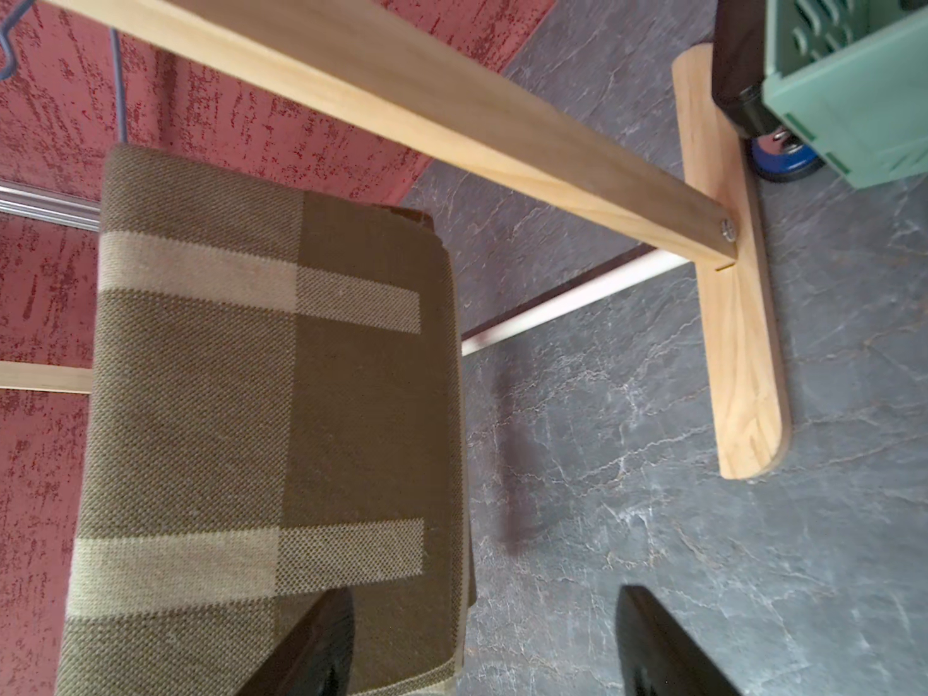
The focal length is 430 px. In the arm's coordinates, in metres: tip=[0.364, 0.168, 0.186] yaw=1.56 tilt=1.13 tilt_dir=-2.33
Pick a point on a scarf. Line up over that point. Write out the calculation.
Scarf: at (273, 405)
Going straight down, the gripper lands at: (815, 543)
Error right in the image: about -0.153 m
Error up in the image: about 0.057 m
Image right, in the arm's axes = (cos(yaw), sin(yaw)) = (cos(1.56), sin(1.56)) = (0.011, 1.000)
Image up, in the arm's axes = (-sin(yaw), cos(yaw)) = (-1.000, 0.011)
Move = error right * image right + error up * image up = -0.153 * (0.011, 1.000) + 0.057 * (-1.000, 0.011) = (-0.059, -0.152) m
Target = tip + move = (0.364, 0.168) + (-0.059, -0.152) = (0.305, 0.016) m
Length of the move = sqrt((-0.059)^2 + (-0.152)^2) = 0.163 m
Already lined up (within 0.02 m)? 0.163 >= 0.02, so no
